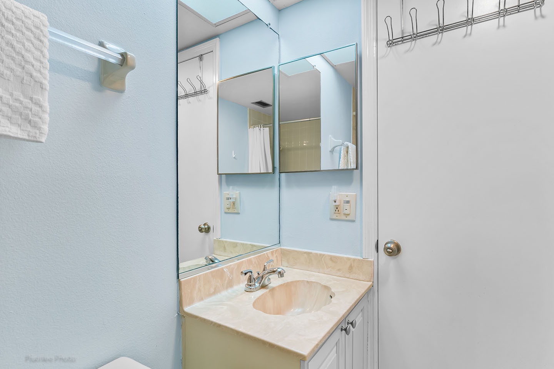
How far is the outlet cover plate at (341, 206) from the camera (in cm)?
145.7
